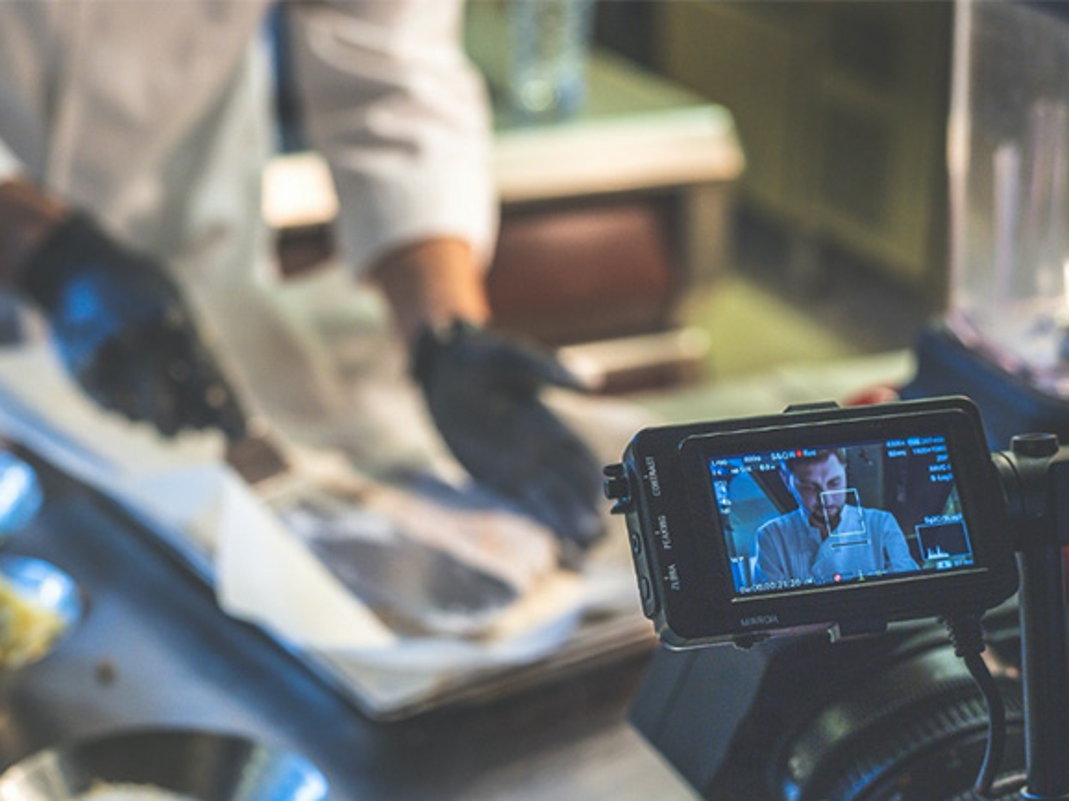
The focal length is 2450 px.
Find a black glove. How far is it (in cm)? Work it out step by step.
Position in the image: (511, 426)
Edge pixels: (431, 328), (598, 537)
Apparent span = √((598 − 431)² + (537 − 328)²) = 268 px
True span ≈ 18.6 cm
Distance from the camera = focal length × true span ÷ apparent span = 2450 × 18.6 ÷ 268 = 170.0 cm
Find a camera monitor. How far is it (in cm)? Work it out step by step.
Position in the image: (814, 520)
Edge pixels: (629, 531), (1003, 505)
Apparent span = √((1003 − 629)² + (531 − 505)²) = 375 px
True span ≈ 15.4 cm
Distance from the camera = focal length × true span ÷ apparent span = 2450 × 15.4 ÷ 375 = 100.6 cm
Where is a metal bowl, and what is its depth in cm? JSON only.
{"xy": [174, 770], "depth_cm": 138.0}
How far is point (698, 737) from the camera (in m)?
1.179
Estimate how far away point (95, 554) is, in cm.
164.9
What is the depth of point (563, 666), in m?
1.477
